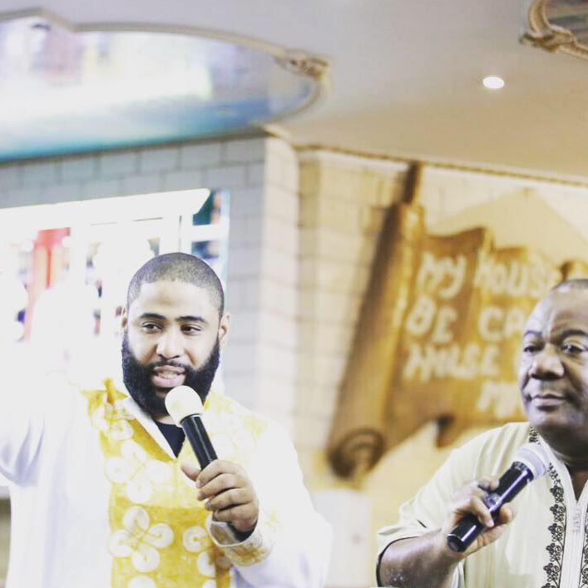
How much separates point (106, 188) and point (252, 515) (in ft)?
19.5

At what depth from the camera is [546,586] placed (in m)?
2.18

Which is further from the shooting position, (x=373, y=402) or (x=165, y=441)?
(x=373, y=402)

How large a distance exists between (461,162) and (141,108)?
1992 mm

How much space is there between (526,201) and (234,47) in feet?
7.89

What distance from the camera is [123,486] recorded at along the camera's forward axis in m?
2.30

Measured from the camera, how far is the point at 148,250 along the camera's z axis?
742cm

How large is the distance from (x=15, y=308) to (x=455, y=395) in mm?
2727

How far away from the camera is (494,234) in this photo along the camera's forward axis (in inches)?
301

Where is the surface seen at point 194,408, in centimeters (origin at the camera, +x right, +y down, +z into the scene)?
(-17, 19, 211)

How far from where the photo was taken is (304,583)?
2304 millimetres

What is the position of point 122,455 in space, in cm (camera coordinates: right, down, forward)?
(-32, 30, 234)

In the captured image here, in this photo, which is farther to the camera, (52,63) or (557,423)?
(52,63)

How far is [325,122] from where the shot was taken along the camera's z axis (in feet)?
23.8

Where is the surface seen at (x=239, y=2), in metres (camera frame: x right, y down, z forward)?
(-0.25, -1.34, 5.76)

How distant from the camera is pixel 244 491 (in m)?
2.05

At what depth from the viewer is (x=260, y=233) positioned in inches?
286

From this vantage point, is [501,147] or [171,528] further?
[501,147]

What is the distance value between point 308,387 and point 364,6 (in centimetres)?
251

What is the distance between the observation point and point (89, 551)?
2.23 metres

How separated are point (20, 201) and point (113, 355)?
4.45 ft
